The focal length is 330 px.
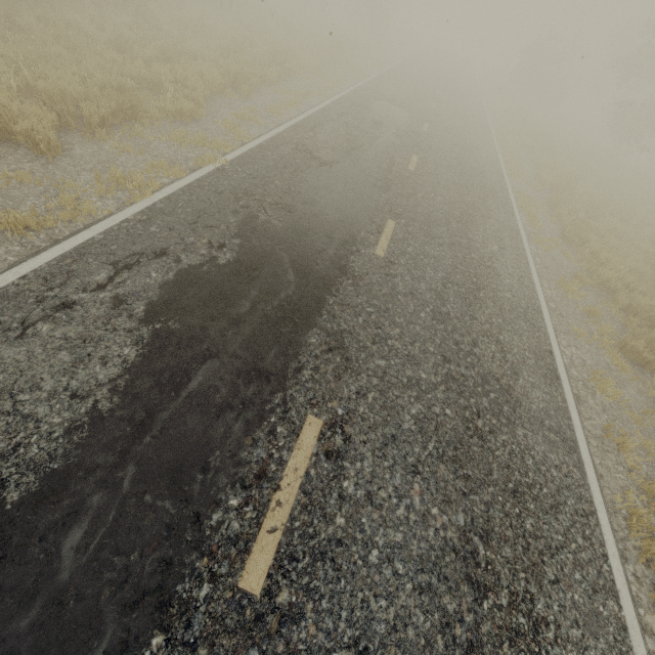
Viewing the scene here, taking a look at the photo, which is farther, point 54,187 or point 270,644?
point 54,187

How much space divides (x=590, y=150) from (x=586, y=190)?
1313cm

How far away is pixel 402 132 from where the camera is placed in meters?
11.8

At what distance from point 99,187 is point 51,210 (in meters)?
0.77

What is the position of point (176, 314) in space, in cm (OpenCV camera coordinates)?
(-174, -15, 377)

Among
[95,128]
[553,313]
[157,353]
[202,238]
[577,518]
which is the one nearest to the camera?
[157,353]

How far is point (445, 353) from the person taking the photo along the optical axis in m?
4.74

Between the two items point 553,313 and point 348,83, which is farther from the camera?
point 348,83

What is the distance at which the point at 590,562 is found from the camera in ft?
11.3

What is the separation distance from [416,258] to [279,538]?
16.8 ft

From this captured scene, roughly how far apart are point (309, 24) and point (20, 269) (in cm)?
2783

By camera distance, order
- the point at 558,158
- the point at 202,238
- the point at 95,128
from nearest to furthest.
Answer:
the point at 202,238
the point at 95,128
the point at 558,158

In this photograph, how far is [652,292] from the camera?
8.95m

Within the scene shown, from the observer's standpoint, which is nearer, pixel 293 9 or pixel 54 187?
pixel 54 187

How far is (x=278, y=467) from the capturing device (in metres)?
2.99

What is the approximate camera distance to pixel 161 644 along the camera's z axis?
2076 millimetres

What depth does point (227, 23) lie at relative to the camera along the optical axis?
47.9 ft

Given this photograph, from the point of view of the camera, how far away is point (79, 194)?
4.86m

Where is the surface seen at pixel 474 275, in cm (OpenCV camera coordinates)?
(295, -104, 657)

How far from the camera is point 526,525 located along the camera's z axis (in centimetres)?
344

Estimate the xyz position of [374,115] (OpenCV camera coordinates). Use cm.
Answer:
(174, -794, 1225)
